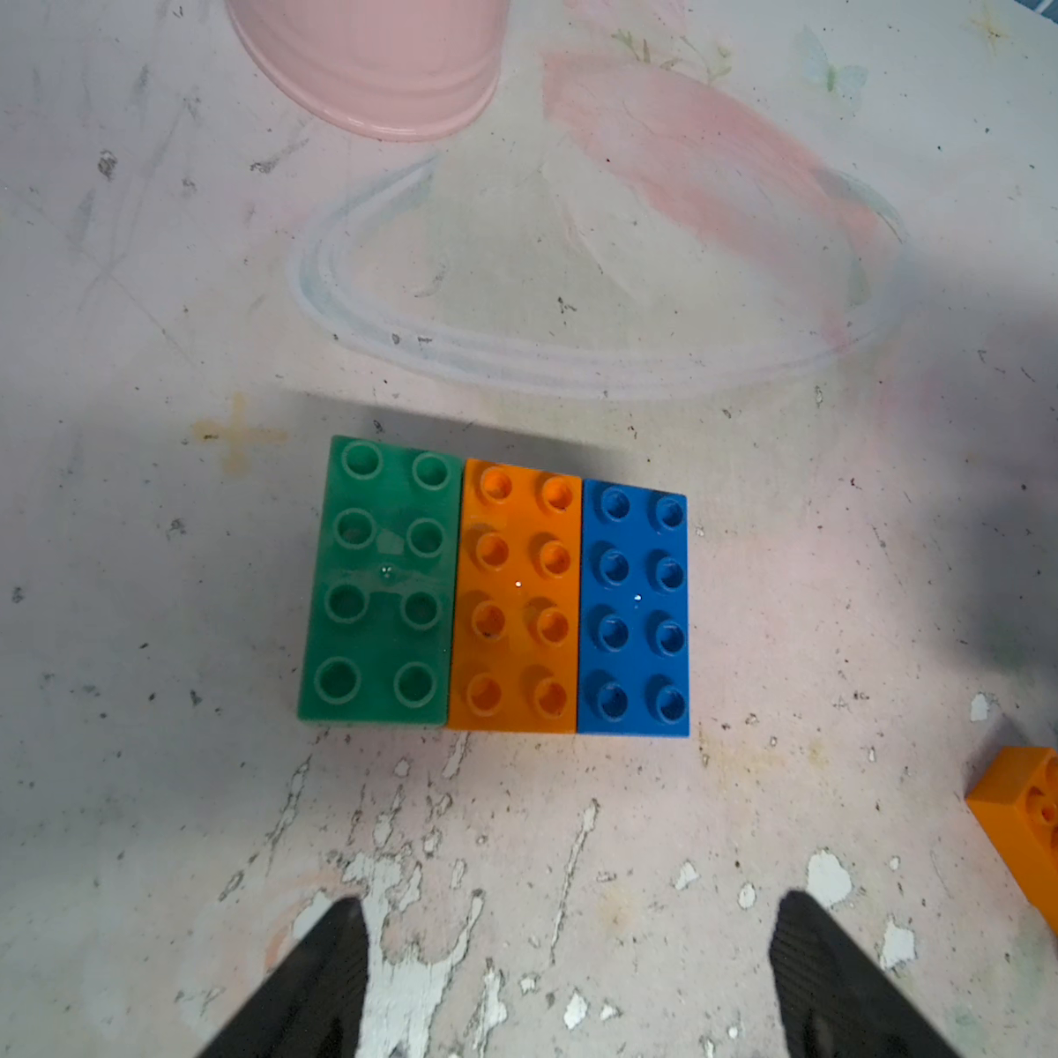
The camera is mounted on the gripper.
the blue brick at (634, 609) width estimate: 3.0 cm
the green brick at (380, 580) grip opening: 3.2 cm
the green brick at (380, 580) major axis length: 6.2 cm
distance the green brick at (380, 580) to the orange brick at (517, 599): 3.3 cm
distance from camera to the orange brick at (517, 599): 14.9 cm
